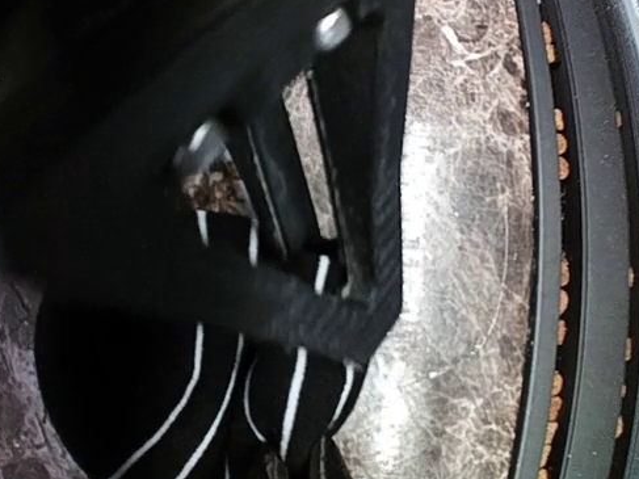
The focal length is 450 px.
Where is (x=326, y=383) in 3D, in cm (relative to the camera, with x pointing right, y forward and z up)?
(0.2, 8.7, -2.9)

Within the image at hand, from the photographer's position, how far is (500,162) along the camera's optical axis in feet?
0.41

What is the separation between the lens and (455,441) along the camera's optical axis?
0.354ft

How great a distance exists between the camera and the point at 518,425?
111mm

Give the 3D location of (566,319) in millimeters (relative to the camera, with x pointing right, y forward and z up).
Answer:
(76, 123, -25)

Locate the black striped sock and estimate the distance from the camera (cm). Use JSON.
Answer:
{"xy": [181, 428], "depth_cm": 9.0}

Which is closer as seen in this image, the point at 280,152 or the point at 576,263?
the point at 280,152

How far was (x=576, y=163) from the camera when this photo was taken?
5.04 inches

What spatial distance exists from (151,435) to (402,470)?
63 millimetres

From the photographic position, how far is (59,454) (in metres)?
0.10

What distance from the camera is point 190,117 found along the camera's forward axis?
0.04 metres

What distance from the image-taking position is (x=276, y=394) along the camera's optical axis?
0.282ft

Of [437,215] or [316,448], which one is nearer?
[316,448]

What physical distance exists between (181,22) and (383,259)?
5.6cm

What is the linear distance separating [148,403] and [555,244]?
0.380 feet

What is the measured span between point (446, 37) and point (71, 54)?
0.416 ft

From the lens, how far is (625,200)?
0.13m

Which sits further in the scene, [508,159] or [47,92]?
[508,159]
